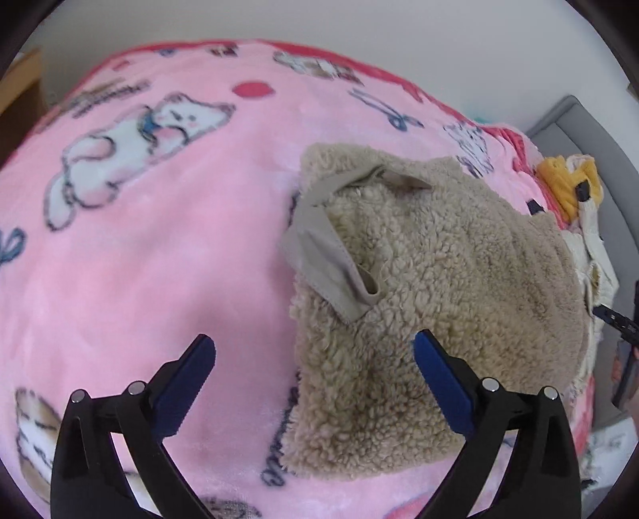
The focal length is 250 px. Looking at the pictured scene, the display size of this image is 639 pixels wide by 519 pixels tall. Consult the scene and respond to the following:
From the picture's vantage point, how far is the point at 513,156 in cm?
69.8

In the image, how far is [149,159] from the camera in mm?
248

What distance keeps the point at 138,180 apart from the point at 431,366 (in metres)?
0.335

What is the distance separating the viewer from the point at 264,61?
457mm

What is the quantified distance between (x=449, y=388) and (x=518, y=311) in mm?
161

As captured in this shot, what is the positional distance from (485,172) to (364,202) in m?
0.595

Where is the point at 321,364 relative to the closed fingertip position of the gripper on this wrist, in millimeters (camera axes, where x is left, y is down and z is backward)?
(-3, 20, -3)

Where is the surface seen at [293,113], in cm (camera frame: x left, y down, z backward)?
(3.9, -26.2, -35.8)

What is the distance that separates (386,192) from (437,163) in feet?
0.747

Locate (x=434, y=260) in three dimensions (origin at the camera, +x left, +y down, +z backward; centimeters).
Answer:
(-8.4, -0.6, -16.1)

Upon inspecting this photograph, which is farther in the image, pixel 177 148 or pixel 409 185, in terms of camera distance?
pixel 177 148

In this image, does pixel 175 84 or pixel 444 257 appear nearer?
pixel 444 257

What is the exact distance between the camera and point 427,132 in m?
0.496

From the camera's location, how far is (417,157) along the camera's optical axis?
1.345 feet

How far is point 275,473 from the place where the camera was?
0.483 ft

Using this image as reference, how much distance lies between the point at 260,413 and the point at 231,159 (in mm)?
284

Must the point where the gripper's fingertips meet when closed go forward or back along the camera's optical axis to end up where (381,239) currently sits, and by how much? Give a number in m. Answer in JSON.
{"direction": "forward", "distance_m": 0.033}

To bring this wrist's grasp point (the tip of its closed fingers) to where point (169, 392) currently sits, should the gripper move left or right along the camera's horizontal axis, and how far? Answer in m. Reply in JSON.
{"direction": "left", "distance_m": 0.050}

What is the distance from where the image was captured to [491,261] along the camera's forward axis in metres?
0.177

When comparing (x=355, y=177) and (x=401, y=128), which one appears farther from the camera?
(x=401, y=128)

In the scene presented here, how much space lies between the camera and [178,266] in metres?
0.206

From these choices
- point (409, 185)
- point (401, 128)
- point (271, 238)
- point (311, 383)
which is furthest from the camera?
point (401, 128)

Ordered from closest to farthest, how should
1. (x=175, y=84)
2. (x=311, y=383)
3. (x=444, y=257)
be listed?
(x=311, y=383)
(x=444, y=257)
(x=175, y=84)

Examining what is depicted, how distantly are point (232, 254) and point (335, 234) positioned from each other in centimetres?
12.4

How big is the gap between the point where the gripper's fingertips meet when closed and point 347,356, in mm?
25

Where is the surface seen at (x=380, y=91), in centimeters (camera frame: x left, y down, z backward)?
(-17.7, -49.5, -54.4)

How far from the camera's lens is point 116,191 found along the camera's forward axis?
8.40 inches
